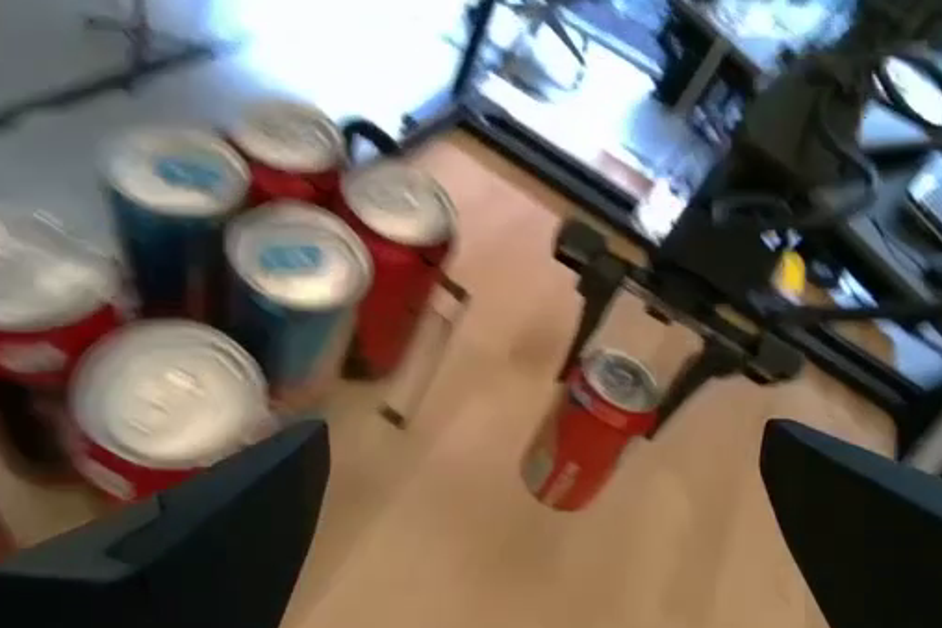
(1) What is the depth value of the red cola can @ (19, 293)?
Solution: about 194 mm
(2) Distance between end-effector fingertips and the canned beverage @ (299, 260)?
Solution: about 153 mm
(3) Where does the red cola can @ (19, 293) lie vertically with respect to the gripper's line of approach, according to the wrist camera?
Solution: up: 3 mm
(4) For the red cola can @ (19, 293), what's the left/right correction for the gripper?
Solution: left: 162 mm
